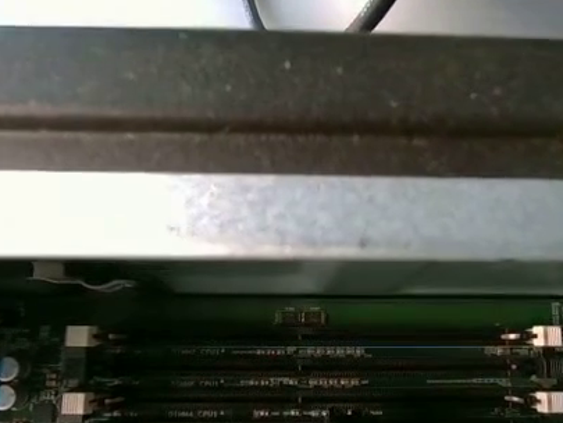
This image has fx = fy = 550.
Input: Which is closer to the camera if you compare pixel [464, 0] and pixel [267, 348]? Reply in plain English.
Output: Pixel [267, 348] is closer to the camera.
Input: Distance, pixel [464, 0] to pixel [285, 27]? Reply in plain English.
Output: Looks like 0.079 meters.
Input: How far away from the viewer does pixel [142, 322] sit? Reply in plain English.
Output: Maybe 0.192 meters.
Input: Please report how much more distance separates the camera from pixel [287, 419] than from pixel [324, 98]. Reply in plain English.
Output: That's about 0.137 meters.
